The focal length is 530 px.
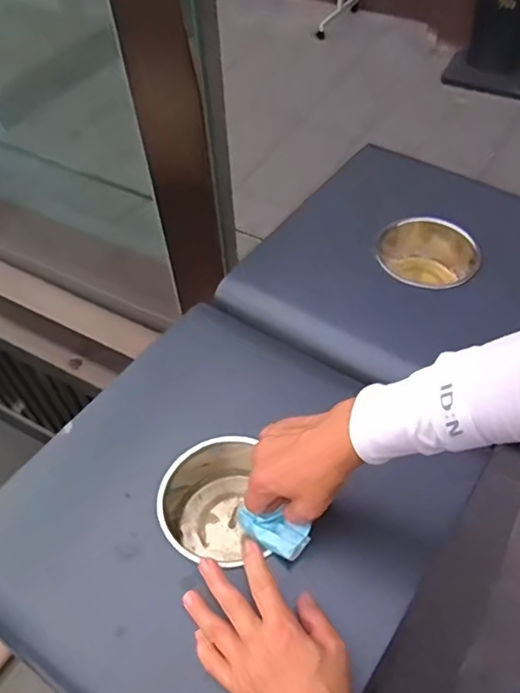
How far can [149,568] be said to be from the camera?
421 mm

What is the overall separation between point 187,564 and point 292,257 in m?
0.402

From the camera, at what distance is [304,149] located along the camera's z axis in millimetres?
2204

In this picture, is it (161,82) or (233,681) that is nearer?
(233,681)

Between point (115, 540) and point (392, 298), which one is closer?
point (115, 540)

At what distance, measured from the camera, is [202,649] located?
36.8 cm

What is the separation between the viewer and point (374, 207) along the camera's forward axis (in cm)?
70.1

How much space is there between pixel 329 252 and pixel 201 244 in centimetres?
34.5

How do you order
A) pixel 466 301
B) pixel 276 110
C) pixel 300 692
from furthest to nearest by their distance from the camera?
pixel 276 110, pixel 466 301, pixel 300 692

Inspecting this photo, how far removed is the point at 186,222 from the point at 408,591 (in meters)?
0.724

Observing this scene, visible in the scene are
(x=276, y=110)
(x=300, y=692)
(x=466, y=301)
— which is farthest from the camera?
(x=276, y=110)

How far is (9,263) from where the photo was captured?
1.830m

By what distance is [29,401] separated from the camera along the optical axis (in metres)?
2.300

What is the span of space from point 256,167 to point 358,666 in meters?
2.010

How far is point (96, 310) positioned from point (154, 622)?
4.629 ft

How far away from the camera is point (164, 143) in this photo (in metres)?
0.869

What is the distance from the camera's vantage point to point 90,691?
0.373 meters

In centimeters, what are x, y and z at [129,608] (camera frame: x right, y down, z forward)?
(-10.4, 20.9, 40.2)

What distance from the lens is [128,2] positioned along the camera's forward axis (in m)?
0.753

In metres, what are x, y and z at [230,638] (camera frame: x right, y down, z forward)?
(-0.022, 0.215, 0.366)

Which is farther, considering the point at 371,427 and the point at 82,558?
the point at 82,558

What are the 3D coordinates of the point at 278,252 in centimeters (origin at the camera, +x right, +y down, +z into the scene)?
(2.4, -11.0, 68.4)

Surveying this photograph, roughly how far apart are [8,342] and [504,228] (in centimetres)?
166.8
